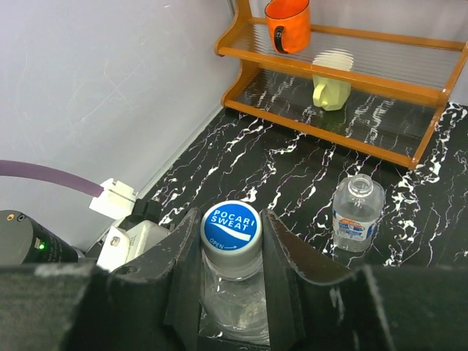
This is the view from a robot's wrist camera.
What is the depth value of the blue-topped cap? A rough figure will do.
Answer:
Roughly 5 inches from the viewpoint.
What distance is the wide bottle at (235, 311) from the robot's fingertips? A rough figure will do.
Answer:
About 2 inches straight-line.
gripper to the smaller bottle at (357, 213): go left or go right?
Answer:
Easy: right.
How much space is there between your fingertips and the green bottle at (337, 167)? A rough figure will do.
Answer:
There isn't a green bottle in this view.
